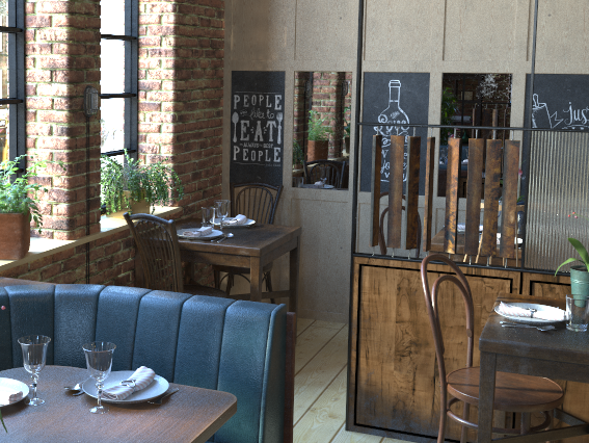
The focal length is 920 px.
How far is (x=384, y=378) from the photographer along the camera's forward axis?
14.0 ft

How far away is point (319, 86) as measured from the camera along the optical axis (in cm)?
597

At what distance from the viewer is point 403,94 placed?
229 inches

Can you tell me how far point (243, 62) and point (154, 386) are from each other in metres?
3.57

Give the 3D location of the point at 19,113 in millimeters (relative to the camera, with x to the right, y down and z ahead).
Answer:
(-1346, -525, 4344)

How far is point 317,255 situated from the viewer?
615 cm

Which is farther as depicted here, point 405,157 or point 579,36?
point 405,157

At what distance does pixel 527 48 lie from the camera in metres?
5.57

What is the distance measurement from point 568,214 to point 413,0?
2.23 metres

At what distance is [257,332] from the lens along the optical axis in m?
3.22

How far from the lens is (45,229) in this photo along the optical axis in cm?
443

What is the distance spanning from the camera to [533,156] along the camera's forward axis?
3.97m

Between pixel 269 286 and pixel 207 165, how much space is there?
88cm

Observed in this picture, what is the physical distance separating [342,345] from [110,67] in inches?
85.7

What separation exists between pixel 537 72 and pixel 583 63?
25 cm

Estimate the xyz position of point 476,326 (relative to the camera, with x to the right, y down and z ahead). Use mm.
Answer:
(776, 446, 4119)

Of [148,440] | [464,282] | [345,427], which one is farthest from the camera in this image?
[345,427]

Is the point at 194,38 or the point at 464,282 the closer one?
the point at 464,282

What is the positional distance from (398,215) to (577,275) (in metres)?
0.78

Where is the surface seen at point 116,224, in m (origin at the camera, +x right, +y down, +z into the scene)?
(-0.96, 0.02, 4.89)

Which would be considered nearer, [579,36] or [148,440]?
[148,440]

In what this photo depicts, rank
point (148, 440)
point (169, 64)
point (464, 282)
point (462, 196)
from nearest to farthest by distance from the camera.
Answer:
point (148, 440), point (464, 282), point (169, 64), point (462, 196)

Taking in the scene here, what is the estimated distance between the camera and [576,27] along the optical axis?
18.0 feet
